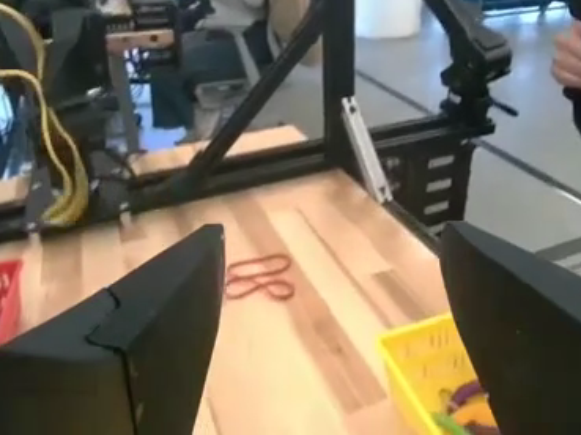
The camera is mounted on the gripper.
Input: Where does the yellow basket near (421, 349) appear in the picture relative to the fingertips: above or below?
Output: In the picture, the yellow basket near (421, 349) is below the fingertips.
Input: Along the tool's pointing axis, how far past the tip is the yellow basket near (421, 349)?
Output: 22.2 centimeters or so.
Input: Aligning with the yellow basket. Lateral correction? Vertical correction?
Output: Adjust 8.8 centimeters to the right and 21.9 centimeters down.
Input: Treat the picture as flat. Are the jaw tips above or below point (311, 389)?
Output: In the picture, the jaw tips are above point (311, 389).
